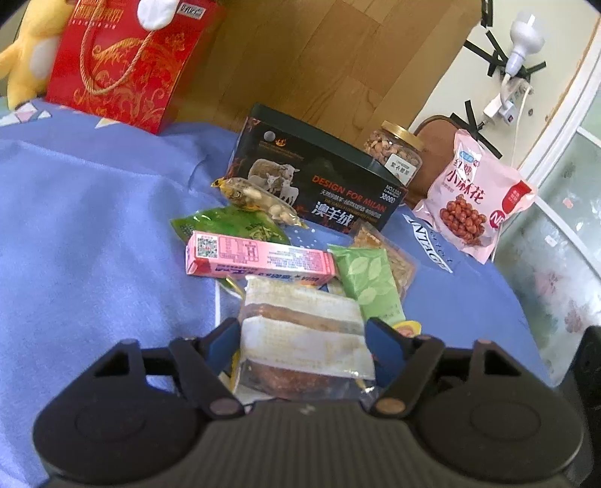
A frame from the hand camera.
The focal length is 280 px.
The straight-line distance between the blue cloth at (x=94, y=225) and the point at (x=525, y=169) is 0.922 m.
Seen from the camera, the blue cloth at (x=94, y=225) lies at a depth of 0.158 m.
In this image, the depth of the point at (x=212, y=63) is roughly 0.352 m.
